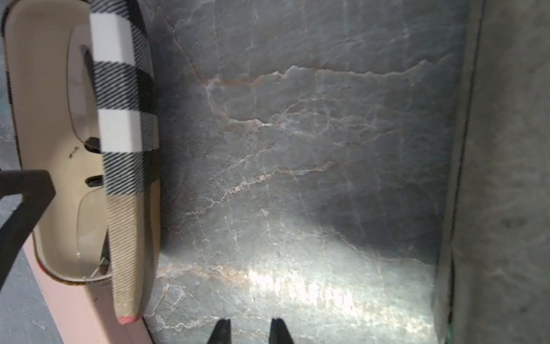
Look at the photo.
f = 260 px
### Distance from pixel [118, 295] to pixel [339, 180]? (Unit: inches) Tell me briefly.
Estimated: 4.4 in.

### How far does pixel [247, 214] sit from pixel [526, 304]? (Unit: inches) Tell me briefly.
About 4.1 in apart.

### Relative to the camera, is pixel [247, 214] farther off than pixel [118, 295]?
yes

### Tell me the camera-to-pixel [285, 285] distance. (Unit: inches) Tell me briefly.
Approximately 5.4 in.

